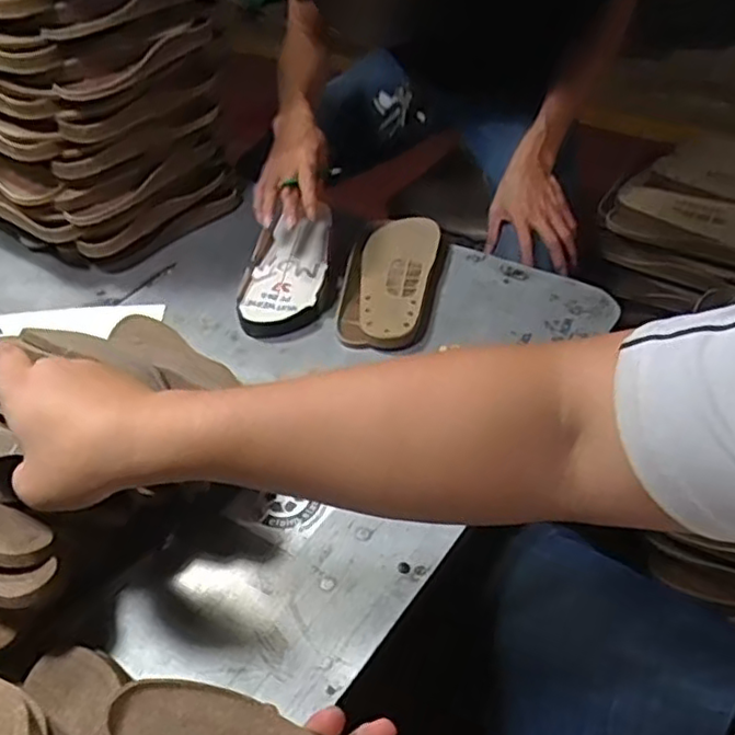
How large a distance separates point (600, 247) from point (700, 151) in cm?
21.6

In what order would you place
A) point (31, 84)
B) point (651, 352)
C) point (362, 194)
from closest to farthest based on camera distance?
point (651, 352) → point (31, 84) → point (362, 194)

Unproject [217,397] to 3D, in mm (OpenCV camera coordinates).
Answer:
(-93, 19, 433)

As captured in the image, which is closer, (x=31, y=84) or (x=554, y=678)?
(x=554, y=678)

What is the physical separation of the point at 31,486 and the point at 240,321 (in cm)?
44.9

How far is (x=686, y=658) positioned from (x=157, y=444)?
0.433 meters

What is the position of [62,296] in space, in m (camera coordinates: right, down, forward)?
(-0.409, -0.094, 0.944)

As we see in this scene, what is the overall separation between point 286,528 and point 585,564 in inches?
10.78

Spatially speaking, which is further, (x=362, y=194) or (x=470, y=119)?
(x=362, y=194)

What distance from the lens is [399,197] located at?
1444 millimetres

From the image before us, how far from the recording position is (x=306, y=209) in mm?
846

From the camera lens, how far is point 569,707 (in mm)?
552

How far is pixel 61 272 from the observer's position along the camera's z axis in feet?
3.199

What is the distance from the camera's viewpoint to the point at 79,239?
91.1 cm

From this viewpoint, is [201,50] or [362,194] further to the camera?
[362,194]

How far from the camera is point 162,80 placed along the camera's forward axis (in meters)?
0.912

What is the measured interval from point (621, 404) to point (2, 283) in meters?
0.906

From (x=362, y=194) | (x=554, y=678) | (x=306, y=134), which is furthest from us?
(x=362, y=194)

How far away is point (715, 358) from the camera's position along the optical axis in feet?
1.042

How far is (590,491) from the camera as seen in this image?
1.270 feet

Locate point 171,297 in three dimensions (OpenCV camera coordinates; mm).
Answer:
(-258, -90, 926)

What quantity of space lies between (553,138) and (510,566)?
616 mm

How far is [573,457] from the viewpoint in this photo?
1.259ft
